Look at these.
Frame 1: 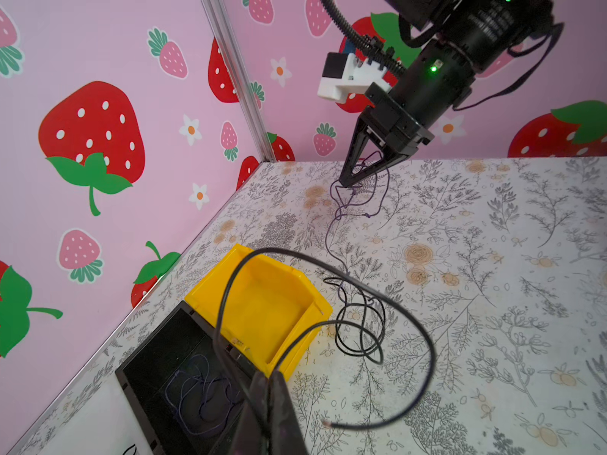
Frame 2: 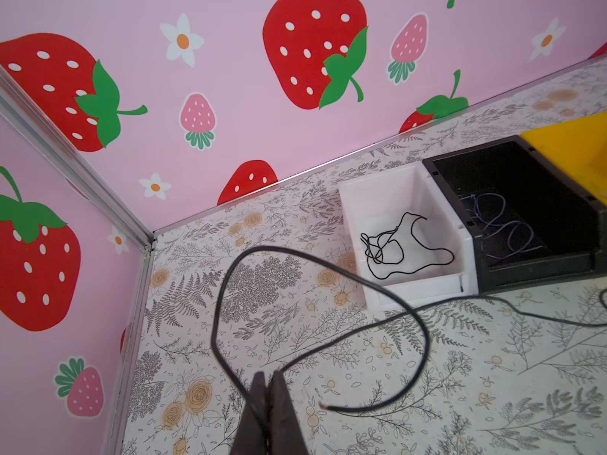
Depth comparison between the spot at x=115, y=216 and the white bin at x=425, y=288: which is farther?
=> the spot at x=115, y=216
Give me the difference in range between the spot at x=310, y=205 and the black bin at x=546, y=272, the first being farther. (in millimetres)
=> 189 mm
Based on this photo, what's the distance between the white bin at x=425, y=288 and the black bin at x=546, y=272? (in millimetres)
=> 120 mm
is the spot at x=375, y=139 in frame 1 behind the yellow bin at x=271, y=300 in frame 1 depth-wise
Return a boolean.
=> false
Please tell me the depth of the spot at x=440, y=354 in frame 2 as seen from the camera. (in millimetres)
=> 302 mm
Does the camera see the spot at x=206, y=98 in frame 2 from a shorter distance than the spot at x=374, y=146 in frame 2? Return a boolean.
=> true
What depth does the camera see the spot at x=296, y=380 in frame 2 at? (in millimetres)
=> 312 mm
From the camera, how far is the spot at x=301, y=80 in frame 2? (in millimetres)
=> 480 mm
